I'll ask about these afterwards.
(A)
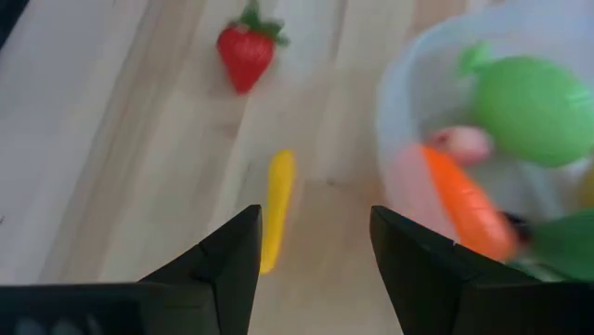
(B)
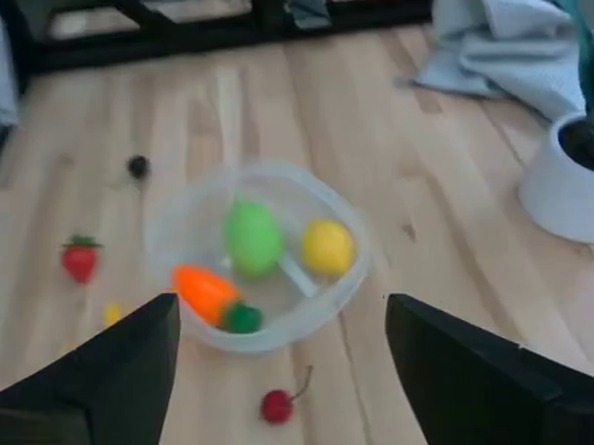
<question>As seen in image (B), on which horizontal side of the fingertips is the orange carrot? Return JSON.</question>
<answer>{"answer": "left"}</answer>
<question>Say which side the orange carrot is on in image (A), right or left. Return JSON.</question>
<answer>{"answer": "right"}</answer>
